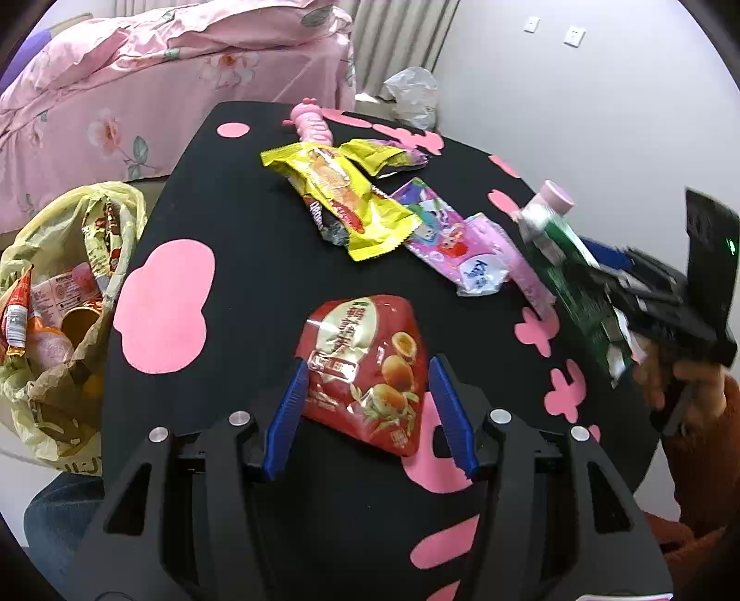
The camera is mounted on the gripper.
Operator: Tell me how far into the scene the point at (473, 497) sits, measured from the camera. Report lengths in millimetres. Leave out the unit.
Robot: 117
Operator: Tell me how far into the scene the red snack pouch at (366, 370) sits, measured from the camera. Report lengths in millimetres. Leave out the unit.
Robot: 117
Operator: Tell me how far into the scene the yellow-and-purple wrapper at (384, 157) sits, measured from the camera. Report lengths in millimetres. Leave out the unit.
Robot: 247
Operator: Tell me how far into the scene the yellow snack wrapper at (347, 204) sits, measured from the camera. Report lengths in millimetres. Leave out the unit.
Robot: 199
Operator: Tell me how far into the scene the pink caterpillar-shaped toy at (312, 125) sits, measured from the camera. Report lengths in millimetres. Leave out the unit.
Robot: 255
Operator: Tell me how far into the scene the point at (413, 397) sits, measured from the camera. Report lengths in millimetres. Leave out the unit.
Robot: 122
